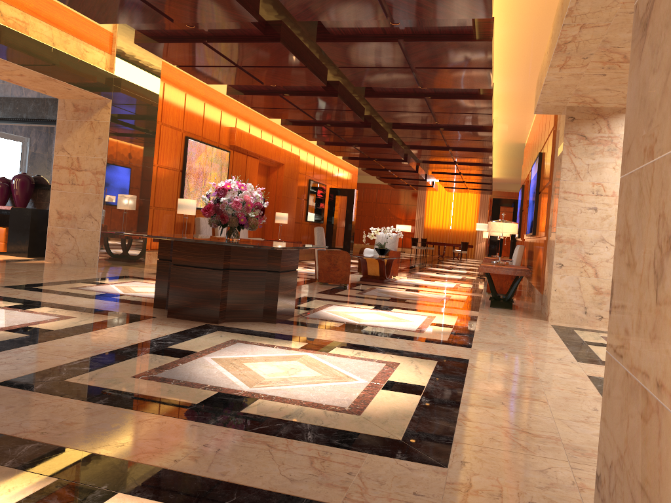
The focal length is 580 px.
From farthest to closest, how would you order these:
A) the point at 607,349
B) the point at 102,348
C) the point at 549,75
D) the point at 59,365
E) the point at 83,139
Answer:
the point at 83,139, the point at 549,75, the point at 102,348, the point at 59,365, the point at 607,349

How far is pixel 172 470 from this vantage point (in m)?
2.14

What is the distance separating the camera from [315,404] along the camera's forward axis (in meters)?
3.08

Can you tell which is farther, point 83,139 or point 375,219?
point 375,219

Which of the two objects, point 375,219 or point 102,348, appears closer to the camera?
point 102,348

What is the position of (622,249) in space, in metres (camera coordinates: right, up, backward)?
(0.93, -0.07, -1.87)

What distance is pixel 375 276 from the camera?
11123 mm

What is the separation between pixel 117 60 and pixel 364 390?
316 inches

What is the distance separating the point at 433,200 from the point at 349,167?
336 inches

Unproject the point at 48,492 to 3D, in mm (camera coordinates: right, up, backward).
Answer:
(-939, -862, -1896)

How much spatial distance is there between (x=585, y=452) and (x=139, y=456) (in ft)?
6.48

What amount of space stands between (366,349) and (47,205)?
28.3 feet

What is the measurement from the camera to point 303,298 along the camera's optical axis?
25.1 ft

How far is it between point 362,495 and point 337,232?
71.9 ft

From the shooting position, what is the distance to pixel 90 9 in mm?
6831

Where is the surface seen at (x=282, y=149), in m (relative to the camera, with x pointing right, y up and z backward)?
(-1.52, 2.27, -16.78)

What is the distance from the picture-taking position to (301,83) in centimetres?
952

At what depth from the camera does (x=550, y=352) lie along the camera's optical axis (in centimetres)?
521

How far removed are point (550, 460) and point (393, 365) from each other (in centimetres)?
168

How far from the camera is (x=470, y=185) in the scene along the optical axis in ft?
80.7

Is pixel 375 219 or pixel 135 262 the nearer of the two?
pixel 135 262

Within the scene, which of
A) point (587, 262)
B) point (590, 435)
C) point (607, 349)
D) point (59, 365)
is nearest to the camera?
point (607, 349)

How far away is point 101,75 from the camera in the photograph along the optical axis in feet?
30.0
